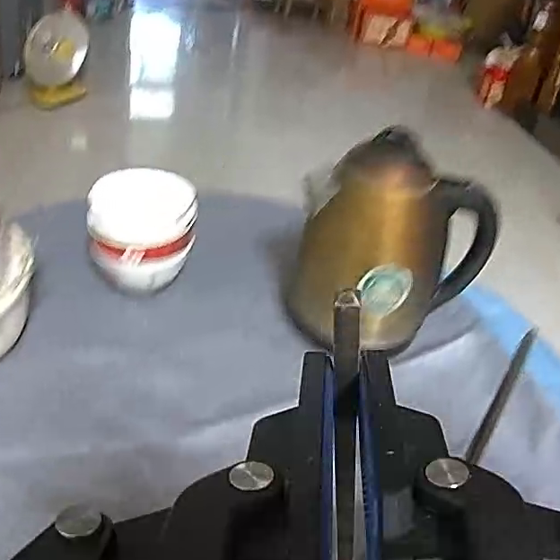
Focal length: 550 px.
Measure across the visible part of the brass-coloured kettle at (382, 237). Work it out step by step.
Real size ≈ 21.5 cm
Edge pixels: (295, 322), (444, 177)
Apparent size = √((444 − 295)² + (322 − 177)²) = 208 px
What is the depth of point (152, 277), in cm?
56.5
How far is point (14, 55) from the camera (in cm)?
241.3
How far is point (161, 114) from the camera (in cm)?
245.2
